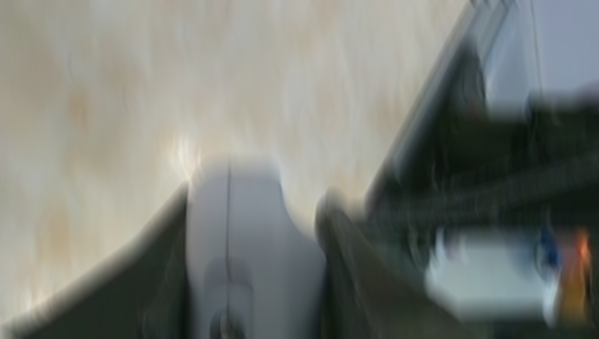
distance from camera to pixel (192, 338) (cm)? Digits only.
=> 9.8
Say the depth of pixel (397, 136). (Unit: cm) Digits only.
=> 50.8
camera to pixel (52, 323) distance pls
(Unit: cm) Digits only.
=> 8.2
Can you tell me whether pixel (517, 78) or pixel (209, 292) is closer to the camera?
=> pixel (209, 292)
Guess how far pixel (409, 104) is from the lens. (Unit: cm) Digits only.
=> 52.2
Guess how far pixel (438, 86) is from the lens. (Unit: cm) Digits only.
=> 56.5
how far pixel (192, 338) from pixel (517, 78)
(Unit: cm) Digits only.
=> 71.2
